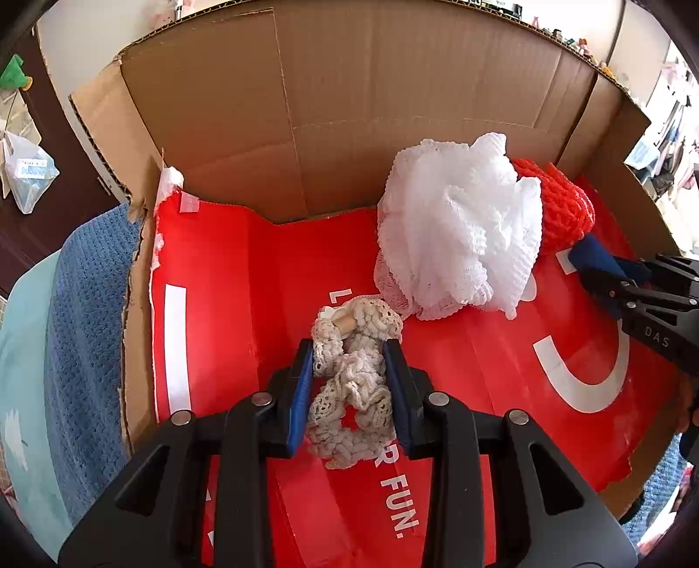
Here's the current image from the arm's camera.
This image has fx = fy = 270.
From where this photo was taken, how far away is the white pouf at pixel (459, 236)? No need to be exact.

It's roughly 0.10 m from the lens.

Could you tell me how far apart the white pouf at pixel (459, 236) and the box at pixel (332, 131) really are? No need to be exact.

They're about 0.08 m apart.

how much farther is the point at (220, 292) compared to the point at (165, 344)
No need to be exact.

I'd say 0.03 m.

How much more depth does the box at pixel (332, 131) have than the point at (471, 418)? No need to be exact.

0.06 m more distance.

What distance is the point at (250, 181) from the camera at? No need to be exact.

Roughly 0.13 m.

